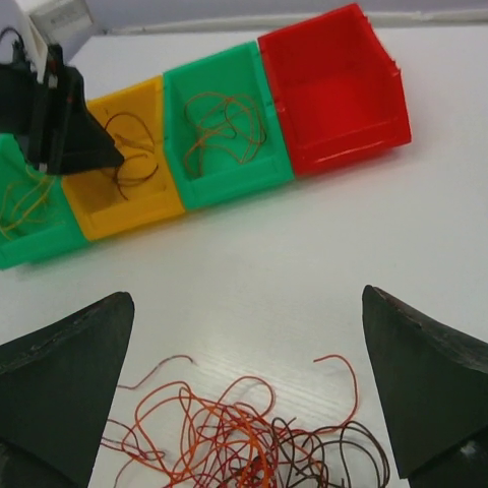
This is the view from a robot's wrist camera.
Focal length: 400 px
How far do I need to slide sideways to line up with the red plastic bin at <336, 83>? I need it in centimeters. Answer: right 10.1 cm
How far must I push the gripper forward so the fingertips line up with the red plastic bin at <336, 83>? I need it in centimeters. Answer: 39.0 cm
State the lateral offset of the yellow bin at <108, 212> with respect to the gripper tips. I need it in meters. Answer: left 0.159 m
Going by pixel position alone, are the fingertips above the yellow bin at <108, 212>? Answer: no
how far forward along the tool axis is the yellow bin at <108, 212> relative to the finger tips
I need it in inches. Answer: 9.0 in
